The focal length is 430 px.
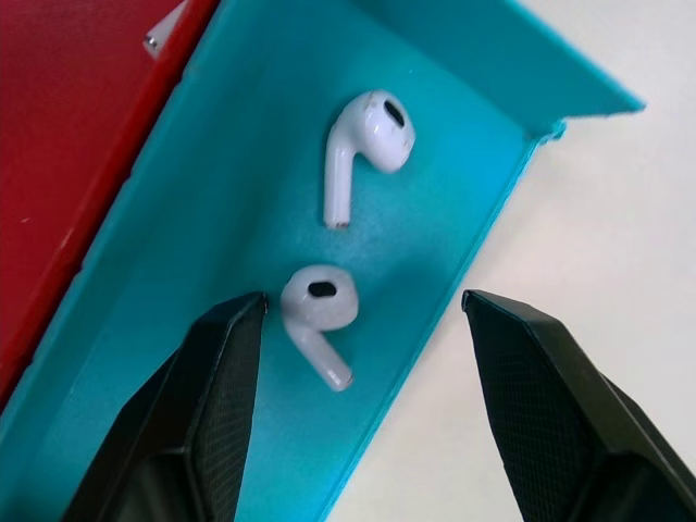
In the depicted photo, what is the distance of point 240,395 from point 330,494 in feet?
0.223

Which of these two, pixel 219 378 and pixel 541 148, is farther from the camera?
pixel 541 148

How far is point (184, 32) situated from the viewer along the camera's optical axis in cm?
7.4

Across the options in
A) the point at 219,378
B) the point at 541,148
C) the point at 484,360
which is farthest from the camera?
the point at 541,148

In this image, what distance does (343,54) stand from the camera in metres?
0.108

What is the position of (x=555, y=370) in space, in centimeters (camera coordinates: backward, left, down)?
(-6.6, -3.3, 1.7)

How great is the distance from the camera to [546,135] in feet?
0.388

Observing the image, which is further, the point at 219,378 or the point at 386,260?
the point at 386,260

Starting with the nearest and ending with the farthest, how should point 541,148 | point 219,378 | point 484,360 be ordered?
point 219,378 < point 484,360 < point 541,148

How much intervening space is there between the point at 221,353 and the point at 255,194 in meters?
0.050

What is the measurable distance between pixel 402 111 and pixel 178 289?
2.74 inches

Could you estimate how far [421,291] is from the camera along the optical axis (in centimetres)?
12.3

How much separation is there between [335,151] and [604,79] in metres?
0.061

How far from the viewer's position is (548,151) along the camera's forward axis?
0.127 metres

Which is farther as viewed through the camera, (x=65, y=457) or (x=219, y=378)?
(x=65, y=457)

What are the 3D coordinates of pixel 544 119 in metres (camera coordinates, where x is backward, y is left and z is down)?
(-0.113, -0.054, -0.037)

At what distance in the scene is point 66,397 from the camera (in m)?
0.102

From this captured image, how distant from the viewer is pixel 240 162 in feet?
0.348

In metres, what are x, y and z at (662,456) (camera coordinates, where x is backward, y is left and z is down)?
(-0.059, -0.045, 0.028)

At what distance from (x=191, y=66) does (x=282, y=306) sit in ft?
0.189

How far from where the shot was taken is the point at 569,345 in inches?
2.78

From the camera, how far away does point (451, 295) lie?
0.125m

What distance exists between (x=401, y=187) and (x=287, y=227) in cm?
3.3
